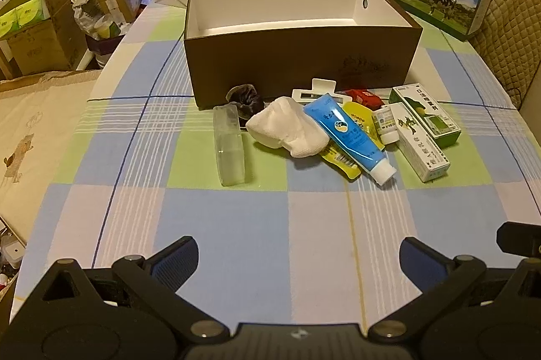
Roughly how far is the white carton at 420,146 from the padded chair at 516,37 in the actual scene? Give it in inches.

approx. 31.5 in

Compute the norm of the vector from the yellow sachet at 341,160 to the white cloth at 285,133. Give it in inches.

approx. 3.1 in

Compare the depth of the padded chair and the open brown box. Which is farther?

the padded chair

